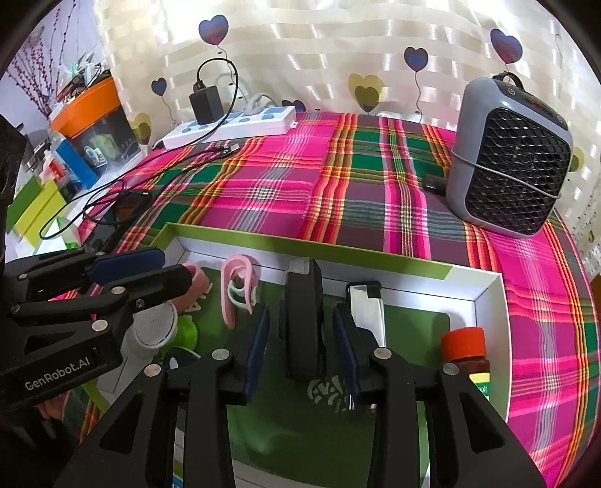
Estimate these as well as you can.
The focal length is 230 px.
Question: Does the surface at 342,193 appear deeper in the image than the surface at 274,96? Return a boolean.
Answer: false

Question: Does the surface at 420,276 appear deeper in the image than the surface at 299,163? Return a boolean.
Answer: false

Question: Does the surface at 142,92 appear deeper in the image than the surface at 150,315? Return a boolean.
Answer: true

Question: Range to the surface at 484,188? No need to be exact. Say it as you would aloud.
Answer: thirteen centimetres

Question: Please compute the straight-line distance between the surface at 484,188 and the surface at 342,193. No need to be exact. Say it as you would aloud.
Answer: thirteen centimetres

